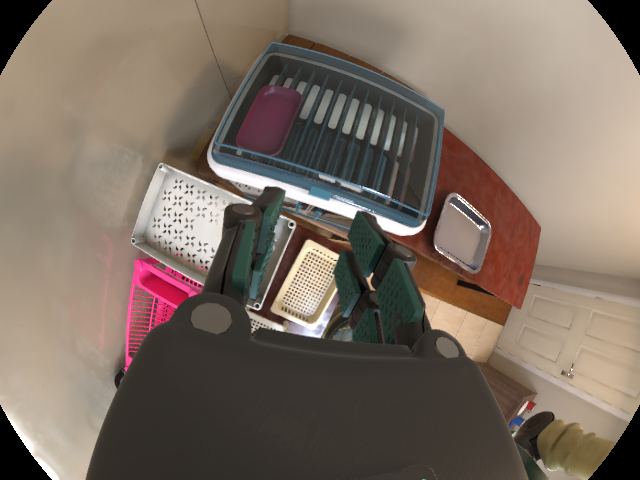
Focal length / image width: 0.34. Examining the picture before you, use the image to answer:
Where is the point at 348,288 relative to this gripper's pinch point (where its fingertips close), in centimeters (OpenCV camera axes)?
(2.1, 2.4, -0.8)

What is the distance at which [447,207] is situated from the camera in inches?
31.31

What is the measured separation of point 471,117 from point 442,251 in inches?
23.62

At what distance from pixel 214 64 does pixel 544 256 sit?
267.2 centimetres

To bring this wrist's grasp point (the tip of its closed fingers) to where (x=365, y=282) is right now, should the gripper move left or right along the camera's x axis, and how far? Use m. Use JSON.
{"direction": "right", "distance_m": 0.031}

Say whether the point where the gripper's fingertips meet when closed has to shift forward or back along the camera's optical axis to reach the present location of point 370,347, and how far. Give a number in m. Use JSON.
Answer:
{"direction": "back", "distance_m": 0.083}

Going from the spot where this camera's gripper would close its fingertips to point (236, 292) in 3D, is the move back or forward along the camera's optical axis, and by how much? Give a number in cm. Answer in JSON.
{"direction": "back", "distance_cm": 7.8}

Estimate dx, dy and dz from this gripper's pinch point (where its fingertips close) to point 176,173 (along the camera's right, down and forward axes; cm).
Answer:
(-32.7, -15.8, 28.0)

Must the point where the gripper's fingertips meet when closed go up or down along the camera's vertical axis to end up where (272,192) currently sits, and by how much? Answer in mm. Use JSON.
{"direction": "up", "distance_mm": 30}

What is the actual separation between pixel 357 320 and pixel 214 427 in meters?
0.10

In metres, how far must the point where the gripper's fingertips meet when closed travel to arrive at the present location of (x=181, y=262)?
0.42

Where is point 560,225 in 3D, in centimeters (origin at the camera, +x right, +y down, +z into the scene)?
(161.2, -9.7, 79.9)

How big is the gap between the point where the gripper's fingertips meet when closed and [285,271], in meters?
0.60

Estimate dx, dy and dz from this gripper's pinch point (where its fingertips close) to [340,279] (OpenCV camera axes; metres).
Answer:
(0.018, 0.021, 0.007)

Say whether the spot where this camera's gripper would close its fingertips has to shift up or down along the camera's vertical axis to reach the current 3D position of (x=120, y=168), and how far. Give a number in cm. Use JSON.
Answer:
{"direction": "up", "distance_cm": 14.8}

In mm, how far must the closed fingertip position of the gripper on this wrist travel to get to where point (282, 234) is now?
331

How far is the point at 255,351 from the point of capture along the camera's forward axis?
3.2 centimetres

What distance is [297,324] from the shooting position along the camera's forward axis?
0.72 meters

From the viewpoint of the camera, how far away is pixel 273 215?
3.83 inches

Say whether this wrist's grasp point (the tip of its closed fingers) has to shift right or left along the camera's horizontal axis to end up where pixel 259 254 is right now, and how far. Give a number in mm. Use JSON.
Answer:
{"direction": "left", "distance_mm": 27}
